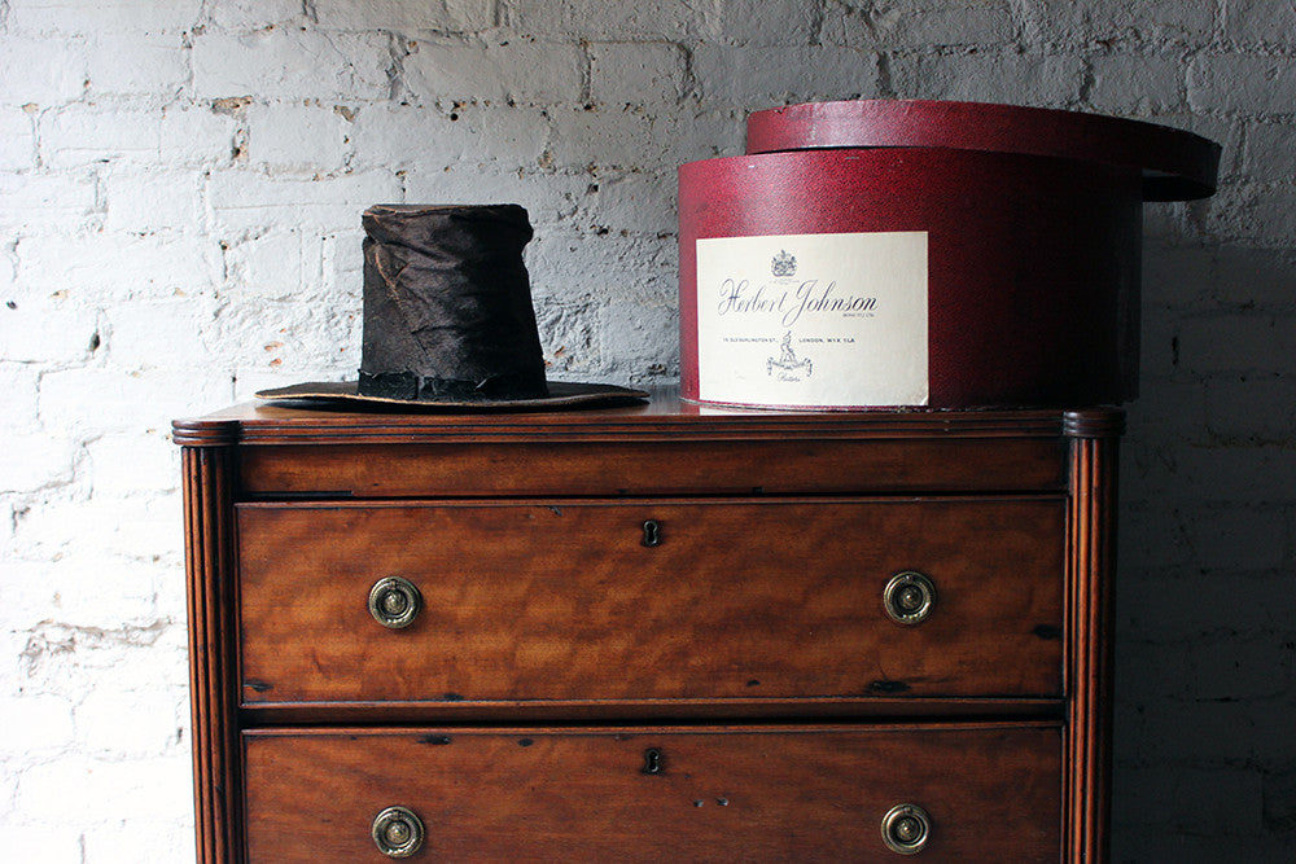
the red hat box at pixel (924, 257) actual length: 1.4 feet
the worn black felt hat at pixel (451, 314) est. width: 0.7 feet
